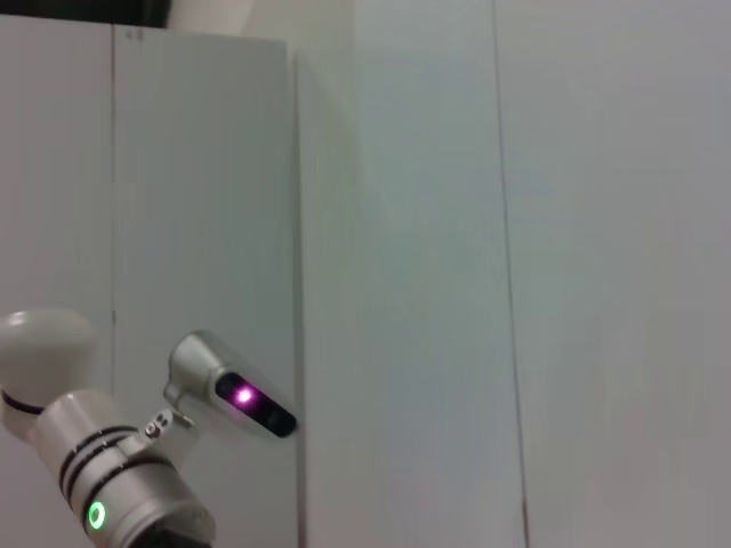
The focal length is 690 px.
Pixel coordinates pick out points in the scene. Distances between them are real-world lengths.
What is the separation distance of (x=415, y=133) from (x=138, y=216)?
619 mm

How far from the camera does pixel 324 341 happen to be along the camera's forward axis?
119.4cm

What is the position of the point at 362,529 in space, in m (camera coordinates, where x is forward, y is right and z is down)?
(1.067, -0.016, 0.388)

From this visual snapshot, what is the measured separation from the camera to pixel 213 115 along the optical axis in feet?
4.231

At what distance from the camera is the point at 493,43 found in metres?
0.688

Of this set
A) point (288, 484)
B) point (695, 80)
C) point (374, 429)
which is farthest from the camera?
point (288, 484)

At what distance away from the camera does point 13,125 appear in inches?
47.16

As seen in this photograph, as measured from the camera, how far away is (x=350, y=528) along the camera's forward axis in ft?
3.652

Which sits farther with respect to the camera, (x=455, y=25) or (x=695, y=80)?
(x=455, y=25)

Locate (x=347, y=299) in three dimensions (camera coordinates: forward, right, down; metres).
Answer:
(1.089, -0.040, 0.036)

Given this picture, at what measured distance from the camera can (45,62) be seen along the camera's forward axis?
1.215 m

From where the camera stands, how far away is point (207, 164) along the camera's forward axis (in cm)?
128.3

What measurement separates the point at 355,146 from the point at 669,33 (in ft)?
1.947

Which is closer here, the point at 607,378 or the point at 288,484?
the point at 607,378

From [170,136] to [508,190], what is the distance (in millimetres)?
795

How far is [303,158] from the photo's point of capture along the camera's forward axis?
127.5 cm

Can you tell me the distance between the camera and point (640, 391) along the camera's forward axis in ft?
1.730

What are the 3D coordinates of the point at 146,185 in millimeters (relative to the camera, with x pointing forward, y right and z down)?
(1253, -408, -165)

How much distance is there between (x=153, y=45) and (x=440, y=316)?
0.810 metres

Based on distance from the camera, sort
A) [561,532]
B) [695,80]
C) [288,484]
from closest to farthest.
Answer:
[695,80] < [561,532] < [288,484]

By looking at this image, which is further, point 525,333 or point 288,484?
point 288,484

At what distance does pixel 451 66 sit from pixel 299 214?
0.598 meters

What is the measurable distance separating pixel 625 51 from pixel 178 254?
0.925 meters
